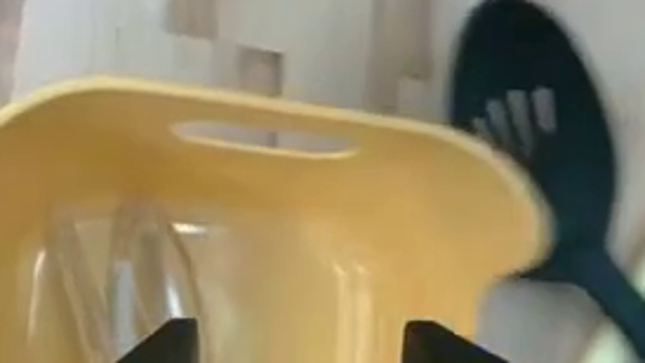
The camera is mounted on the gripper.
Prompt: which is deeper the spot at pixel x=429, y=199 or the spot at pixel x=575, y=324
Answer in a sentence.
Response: Looking at the spot at pixel x=429, y=199 and the spot at pixel x=575, y=324, the one further back is the spot at pixel x=575, y=324.

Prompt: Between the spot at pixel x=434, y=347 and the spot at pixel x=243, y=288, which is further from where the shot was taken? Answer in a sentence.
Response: Of the spot at pixel x=243, y=288 and the spot at pixel x=434, y=347, the camera is farther from the spot at pixel x=243, y=288.

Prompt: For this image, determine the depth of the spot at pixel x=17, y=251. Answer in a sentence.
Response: The z-distance from the camera to the spot at pixel x=17, y=251 is 20.7 centimetres.

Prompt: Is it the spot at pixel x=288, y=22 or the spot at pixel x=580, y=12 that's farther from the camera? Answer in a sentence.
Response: Of the two, the spot at pixel x=288, y=22 and the spot at pixel x=580, y=12, the farther is the spot at pixel x=580, y=12.

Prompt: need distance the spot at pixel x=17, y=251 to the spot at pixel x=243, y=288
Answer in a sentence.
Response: The straight-line distance between the spot at pixel x=17, y=251 and the spot at pixel x=243, y=288 is 7.2 centimetres.

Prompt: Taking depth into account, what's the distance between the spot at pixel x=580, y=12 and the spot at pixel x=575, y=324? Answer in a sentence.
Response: The distance separating the spot at pixel x=580, y=12 and the spot at pixel x=575, y=324 is roughly 12.2 centimetres.

